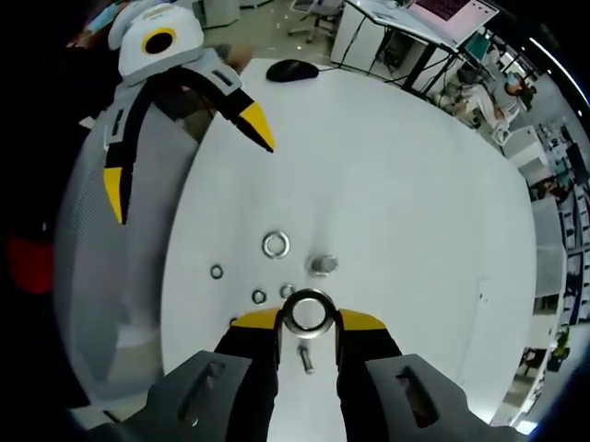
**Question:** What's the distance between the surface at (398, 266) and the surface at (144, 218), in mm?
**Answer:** About 369 mm

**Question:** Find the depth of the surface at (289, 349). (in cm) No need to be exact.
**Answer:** About 22 cm

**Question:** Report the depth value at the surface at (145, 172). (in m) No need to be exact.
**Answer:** About 0.19 m

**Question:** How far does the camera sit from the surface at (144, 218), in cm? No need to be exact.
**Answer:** About 20 cm

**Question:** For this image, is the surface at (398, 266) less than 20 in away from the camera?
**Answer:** Yes

